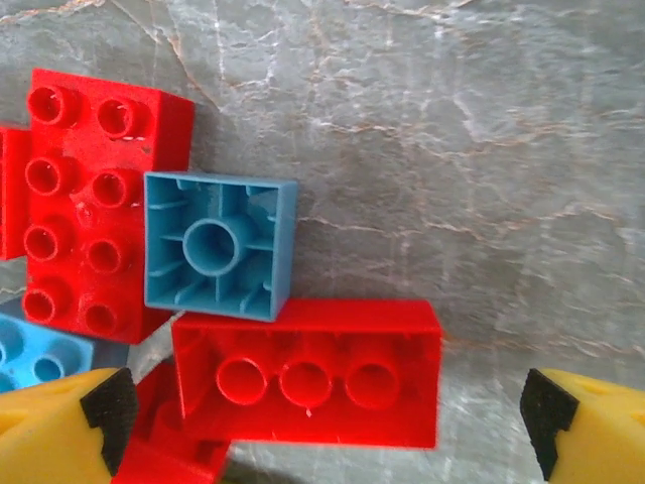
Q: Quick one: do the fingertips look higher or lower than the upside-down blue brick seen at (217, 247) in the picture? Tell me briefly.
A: In the picture, the fingertips appear lower than the upside-down blue brick seen at (217, 247).
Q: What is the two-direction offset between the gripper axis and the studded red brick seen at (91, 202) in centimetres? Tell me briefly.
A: 5.7 centimetres left and 3.9 centimetres up.
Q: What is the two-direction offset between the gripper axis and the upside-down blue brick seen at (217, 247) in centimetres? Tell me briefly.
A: 2.7 centimetres left and 2.8 centimetres up.
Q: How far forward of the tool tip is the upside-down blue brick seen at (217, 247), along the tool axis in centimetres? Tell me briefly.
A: Approx. 1.8 centimetres.
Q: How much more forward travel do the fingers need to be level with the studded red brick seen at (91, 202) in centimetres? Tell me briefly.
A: Close to 2.0 centimetres.
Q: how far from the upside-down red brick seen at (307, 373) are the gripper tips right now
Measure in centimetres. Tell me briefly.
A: About 0.7 centimetres.
